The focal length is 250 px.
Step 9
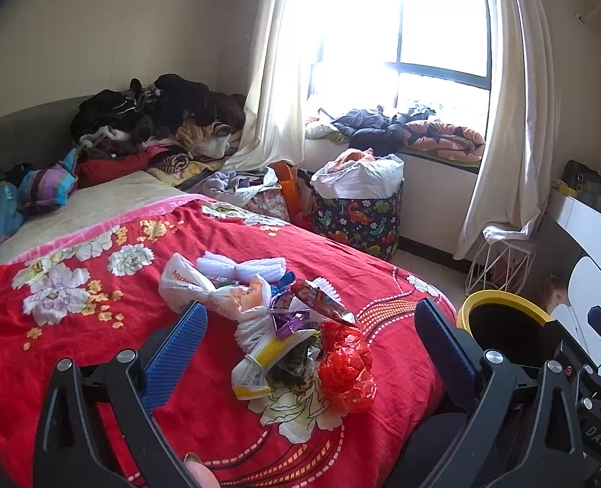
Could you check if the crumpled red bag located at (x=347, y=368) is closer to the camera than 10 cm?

No

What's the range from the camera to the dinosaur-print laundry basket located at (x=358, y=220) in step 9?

128.0 cm

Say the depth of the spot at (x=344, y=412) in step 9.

21.3 cm

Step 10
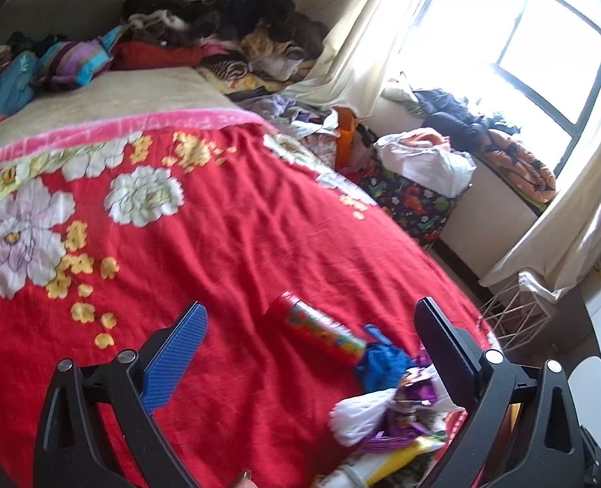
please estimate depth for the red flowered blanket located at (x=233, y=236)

28.2 cm

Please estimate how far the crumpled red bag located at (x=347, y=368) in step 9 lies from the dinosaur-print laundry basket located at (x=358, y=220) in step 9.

111.6 cm

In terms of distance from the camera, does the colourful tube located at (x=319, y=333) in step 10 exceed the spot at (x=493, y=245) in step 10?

No

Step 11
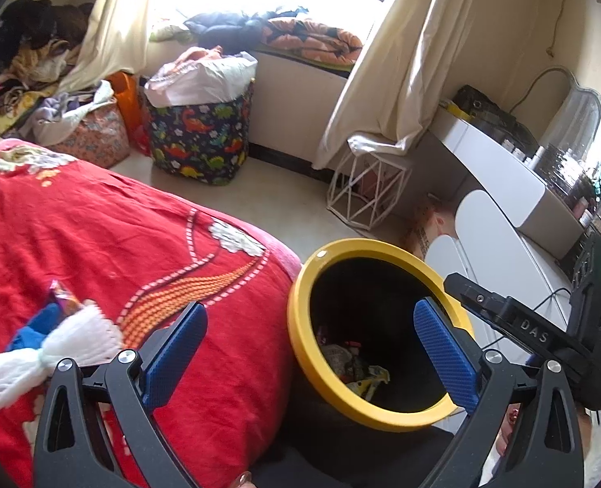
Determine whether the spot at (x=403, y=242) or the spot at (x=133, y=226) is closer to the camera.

The spot at (x=133, y=226)

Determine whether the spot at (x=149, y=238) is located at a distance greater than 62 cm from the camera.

No

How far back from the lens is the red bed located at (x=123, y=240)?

23.5 cm

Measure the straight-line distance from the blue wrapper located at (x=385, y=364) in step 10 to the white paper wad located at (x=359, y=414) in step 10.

6.4 cm

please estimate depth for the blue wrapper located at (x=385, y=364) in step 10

20.2 cm

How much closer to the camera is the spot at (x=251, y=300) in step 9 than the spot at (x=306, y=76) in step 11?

81.0 cm

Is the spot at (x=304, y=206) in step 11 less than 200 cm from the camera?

Yes

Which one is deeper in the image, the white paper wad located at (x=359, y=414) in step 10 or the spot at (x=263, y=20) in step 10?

The spot at (x=263, y=20) in step 10

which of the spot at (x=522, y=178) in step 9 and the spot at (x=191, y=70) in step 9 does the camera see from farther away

The spot at (x=191, y=70) in step 9

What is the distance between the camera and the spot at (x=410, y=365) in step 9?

28.4 cm

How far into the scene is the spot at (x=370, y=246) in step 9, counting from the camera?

133.9 cm

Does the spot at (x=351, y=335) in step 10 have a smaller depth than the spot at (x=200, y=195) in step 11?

Yes

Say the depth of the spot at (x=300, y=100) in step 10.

132.1 cm

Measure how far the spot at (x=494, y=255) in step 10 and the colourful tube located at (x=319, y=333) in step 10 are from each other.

147.9 cm

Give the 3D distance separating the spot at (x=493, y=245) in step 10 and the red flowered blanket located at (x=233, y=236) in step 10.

149.2 cm

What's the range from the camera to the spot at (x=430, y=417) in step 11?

18.8 cm

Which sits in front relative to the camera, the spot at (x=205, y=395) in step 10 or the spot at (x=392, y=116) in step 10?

The spot at (x=205, y=395) in step 10

